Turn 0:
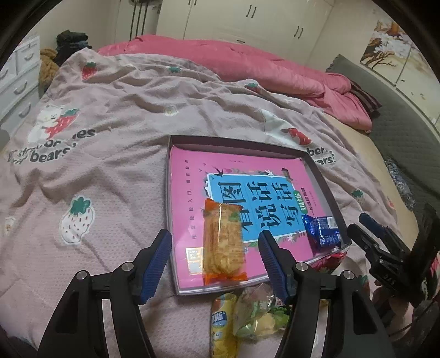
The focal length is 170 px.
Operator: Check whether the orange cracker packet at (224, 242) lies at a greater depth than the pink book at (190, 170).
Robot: no
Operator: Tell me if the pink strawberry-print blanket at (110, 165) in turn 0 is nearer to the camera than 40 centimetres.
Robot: yes
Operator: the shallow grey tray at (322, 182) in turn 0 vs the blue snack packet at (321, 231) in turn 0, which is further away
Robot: the shallow grey tray
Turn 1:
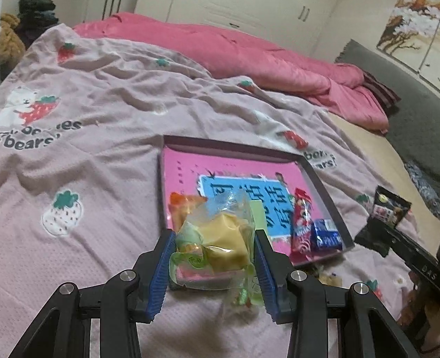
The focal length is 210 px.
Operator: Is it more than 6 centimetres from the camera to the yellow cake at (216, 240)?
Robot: yes
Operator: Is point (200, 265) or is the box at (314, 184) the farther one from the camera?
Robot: the box at (314, 184)
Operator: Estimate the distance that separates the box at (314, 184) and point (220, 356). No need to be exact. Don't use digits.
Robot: thirty-six centimetres
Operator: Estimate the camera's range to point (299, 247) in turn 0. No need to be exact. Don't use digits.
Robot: twenty-three centimetres
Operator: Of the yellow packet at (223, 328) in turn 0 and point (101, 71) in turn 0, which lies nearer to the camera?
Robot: the yellow packet at (223, 328) in turn 0
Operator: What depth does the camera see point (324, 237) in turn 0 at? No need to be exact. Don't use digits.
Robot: twenty-three centimetres
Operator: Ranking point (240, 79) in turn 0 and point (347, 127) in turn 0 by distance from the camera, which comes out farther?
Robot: point (347, 127) in turn 0
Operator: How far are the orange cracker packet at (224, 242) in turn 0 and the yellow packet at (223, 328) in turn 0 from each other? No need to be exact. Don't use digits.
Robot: ten centimetres
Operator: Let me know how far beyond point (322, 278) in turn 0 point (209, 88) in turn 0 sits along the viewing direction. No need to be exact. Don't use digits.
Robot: thirty-seven centimetres
